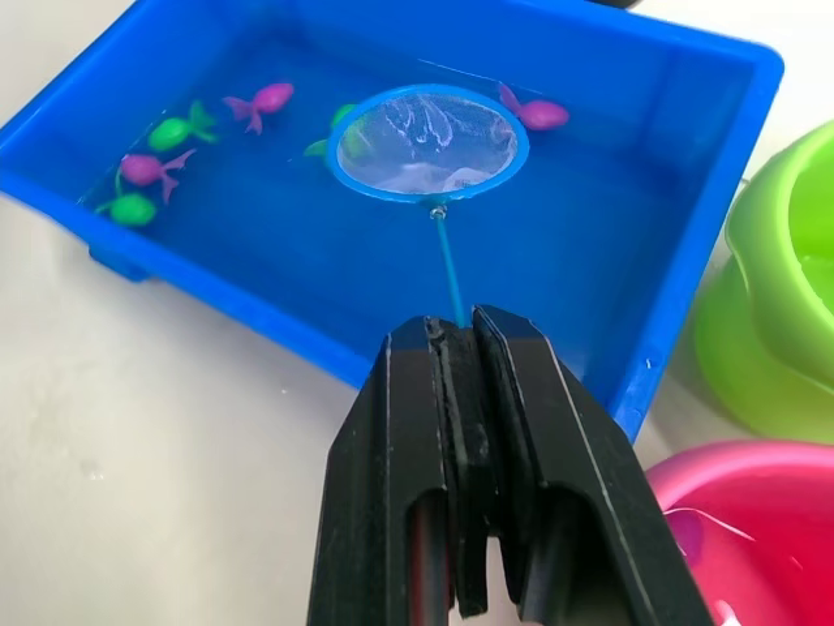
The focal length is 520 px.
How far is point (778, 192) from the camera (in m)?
0.155
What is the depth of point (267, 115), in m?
0.304
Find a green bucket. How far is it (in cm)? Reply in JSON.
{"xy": [765, 313], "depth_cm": 16.1}
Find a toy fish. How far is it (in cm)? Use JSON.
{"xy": [175, 129], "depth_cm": 28.2}
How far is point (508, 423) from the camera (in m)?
0.062
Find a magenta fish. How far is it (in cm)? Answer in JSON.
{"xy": [540, 114], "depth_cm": 26.9}
